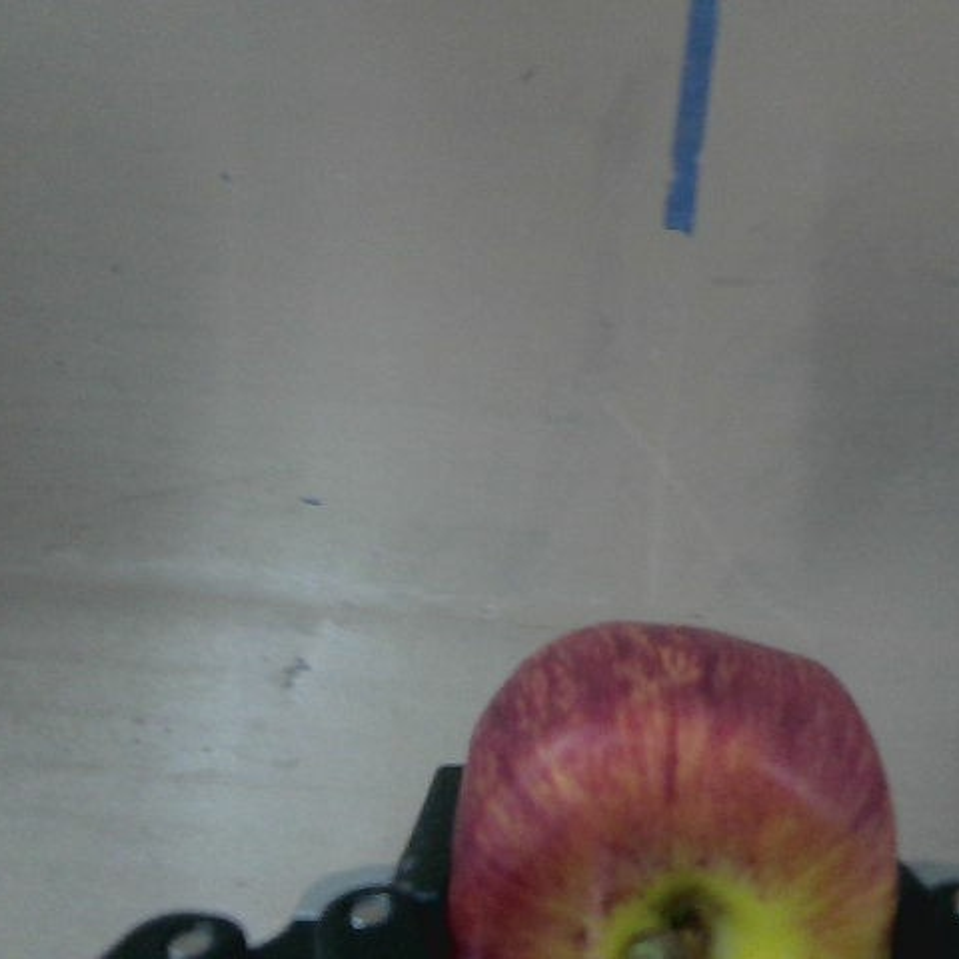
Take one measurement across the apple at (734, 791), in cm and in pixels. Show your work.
Physical size ≈ 5.5 cm
Opposite edges: (460, 791), (888, 791)
Apparent size = 888 - 460 = 428 px
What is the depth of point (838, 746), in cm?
11.7
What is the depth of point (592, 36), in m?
0.301
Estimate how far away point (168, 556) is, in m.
0.320
